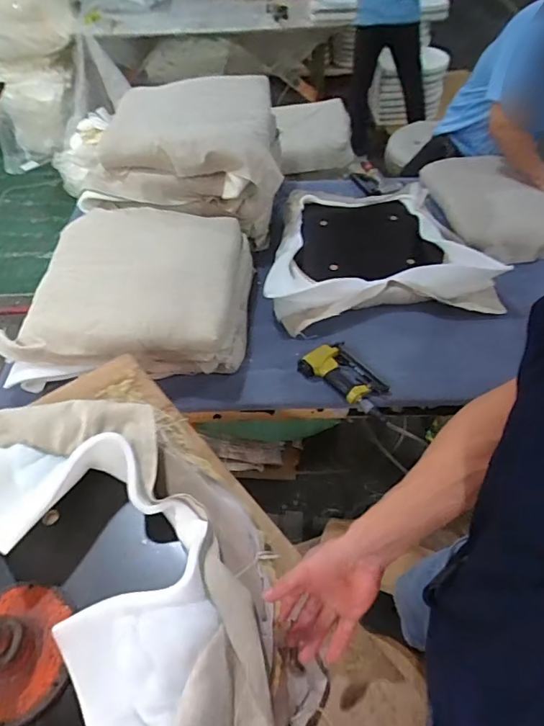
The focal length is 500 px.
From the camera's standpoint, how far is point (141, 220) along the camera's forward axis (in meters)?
1.267

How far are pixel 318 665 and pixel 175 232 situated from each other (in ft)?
3.212

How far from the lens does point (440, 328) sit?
1.312 meters

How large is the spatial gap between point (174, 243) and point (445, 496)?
92.0 cm

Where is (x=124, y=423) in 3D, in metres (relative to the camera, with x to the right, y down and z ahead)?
(-0.211, 0.087, 0.711)

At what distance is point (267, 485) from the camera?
1.871 m

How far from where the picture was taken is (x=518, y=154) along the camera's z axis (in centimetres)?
151.7

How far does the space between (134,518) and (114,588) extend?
8.4 centimetres

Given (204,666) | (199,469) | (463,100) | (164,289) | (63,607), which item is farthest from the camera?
(463,100)

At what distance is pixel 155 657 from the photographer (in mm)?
505

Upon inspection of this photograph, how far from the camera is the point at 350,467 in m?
1.893

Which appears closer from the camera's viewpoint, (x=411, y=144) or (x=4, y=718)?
(x=4, y=718)

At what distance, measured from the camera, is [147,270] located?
1172 millimetres

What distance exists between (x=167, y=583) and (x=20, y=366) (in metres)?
0.718

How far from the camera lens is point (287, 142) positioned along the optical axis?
208.0cm

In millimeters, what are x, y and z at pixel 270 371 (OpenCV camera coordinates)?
(-5, 21, 1249)

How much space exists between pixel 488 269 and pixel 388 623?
38.05 inches

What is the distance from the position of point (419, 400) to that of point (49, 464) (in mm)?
838

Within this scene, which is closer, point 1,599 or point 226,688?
point 226,688

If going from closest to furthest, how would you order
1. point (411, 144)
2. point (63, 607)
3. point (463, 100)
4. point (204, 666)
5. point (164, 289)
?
point (204, 666) < point (63, 607) < point (164, 289) < point (463, 100) < point (411, 144)

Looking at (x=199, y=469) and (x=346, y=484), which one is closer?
(x=199, y=469)

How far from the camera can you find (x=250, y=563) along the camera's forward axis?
1.972 feet

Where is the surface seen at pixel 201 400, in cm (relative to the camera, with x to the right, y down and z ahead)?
(-16.6, 8.9, 118.0)
